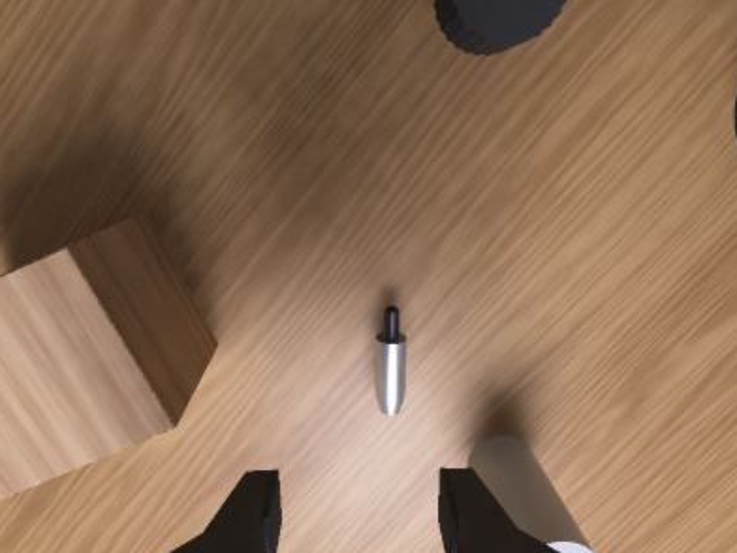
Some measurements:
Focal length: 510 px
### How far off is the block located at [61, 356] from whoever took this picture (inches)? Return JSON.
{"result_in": 4.8}

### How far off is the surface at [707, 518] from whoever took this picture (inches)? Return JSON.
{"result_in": 8.5}

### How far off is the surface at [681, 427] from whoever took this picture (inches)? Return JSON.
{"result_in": 7.9}

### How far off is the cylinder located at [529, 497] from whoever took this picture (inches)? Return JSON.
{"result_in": 6.5}

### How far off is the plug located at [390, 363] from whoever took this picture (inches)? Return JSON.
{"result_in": 6.8}

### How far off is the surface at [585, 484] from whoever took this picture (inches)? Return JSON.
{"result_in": 8.1}

